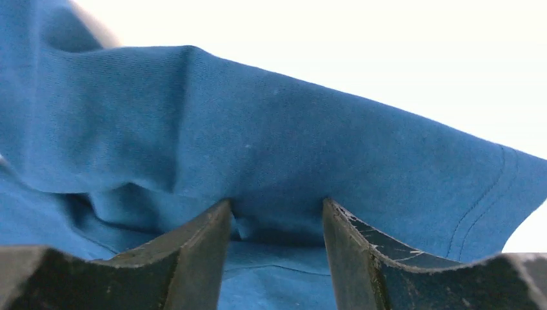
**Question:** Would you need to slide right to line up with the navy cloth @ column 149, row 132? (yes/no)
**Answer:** no

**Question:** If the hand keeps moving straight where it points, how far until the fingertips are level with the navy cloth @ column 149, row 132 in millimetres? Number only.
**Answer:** 15

